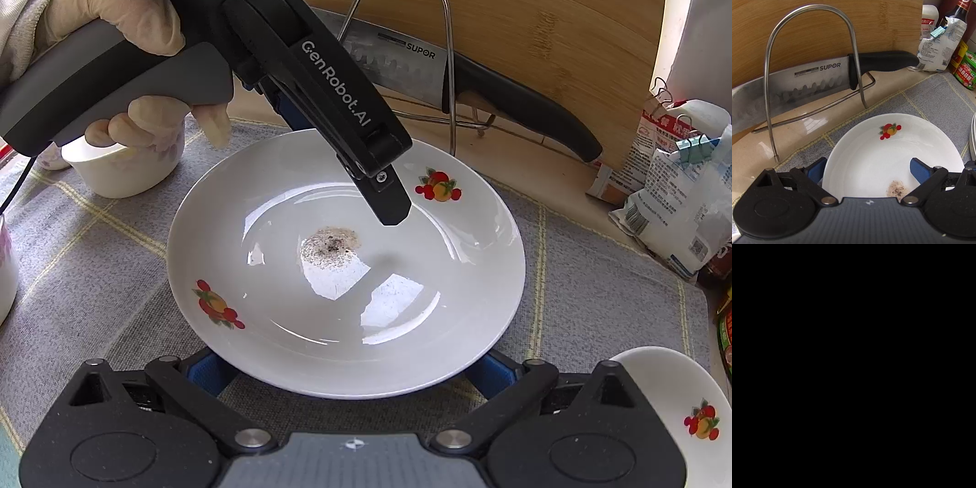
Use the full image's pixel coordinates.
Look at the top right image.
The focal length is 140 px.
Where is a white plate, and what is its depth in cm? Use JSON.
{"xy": [890, 155], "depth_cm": 17.5}
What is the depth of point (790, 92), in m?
0.112
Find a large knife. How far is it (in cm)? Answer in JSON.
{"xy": [796, 84], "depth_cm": 11.1}
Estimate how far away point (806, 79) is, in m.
0.115
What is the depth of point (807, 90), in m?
0.125
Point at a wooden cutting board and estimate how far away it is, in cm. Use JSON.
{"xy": [796, 31], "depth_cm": 8.5}
